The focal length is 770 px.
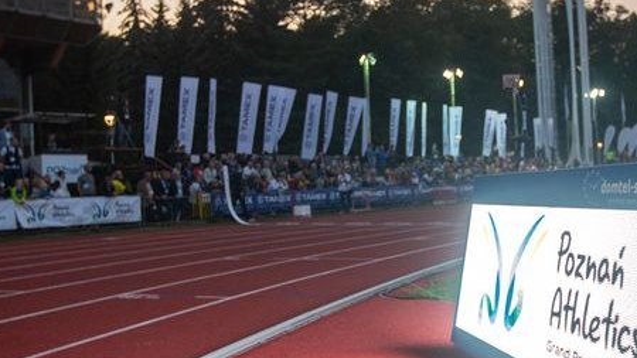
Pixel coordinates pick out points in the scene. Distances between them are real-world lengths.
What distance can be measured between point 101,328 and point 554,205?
497 centimetres

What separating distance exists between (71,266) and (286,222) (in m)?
11.8

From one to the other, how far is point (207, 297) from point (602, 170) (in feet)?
21.2

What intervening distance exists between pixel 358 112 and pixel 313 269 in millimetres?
26795

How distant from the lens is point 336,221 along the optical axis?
988 inches

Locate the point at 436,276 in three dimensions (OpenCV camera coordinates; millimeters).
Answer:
(1662, 1370, 10732)

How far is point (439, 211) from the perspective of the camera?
2939cm

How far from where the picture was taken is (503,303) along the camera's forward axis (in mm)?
5156

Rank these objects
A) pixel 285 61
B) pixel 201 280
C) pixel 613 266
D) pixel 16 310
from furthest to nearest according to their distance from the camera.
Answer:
pixel 285 61 > pixel 201 280 > pixel 16 310 > pixel 613 266

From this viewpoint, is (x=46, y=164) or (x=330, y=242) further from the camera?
(x=46, y=164)

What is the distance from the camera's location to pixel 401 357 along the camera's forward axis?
6.04 meters

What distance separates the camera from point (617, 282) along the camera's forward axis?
3646 millimetres

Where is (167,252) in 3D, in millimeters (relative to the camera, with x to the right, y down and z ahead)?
(-3082, 1514, 15989)

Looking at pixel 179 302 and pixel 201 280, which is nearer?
pixel 179 302

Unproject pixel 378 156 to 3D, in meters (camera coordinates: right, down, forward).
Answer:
(3.33, -1.24, 42.17)

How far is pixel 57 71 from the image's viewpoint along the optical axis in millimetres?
59790

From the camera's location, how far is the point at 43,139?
4312 cm

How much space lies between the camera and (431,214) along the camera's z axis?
27.4 m

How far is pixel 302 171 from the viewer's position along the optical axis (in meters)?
33.3

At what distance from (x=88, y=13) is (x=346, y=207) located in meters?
16.7

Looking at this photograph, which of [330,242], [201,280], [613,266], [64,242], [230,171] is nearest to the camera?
[613,266]

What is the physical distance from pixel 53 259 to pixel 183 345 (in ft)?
31.4

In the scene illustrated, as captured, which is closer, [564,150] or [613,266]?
[613,266]
